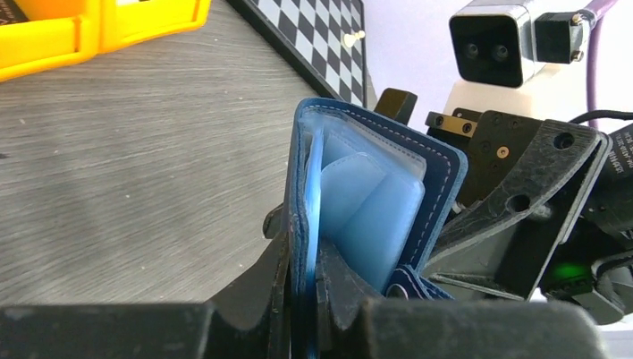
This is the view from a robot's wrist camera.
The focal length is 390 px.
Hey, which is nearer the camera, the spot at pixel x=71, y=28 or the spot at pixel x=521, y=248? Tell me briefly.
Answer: I'd say the spot at pixel x=521, y=248.
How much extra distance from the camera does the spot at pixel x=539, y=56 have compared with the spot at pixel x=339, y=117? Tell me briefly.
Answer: That's about 5.7 cm.
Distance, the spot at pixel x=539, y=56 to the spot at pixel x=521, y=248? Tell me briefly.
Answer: About 10.0 cm.
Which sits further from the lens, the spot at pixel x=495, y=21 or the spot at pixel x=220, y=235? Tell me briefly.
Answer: I'd go with the spot at pixel x=220, y=235.
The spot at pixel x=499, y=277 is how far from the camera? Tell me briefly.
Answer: Looks like 17.5 cm.
